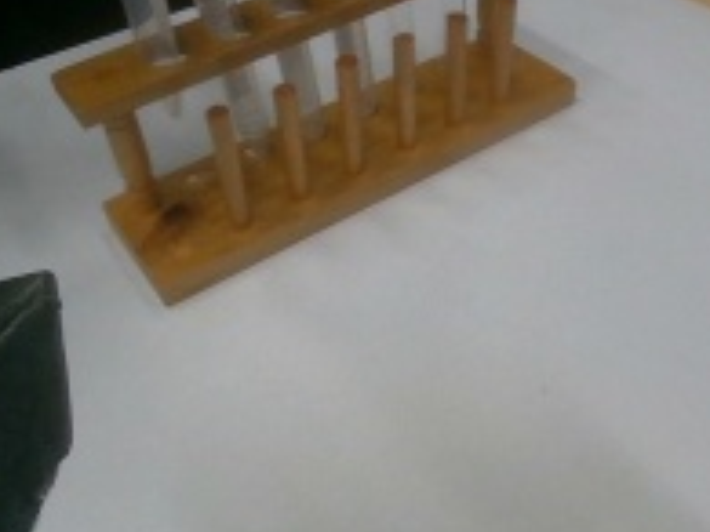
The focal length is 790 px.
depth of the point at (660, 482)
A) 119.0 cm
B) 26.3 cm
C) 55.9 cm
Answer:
B
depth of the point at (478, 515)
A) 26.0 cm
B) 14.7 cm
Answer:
A
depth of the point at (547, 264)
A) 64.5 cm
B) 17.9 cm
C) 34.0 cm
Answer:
C
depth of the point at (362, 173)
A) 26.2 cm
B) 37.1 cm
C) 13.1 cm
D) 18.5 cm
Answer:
B
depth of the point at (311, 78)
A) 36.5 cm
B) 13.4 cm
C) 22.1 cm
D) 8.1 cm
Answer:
A
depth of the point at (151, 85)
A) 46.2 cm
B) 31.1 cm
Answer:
B
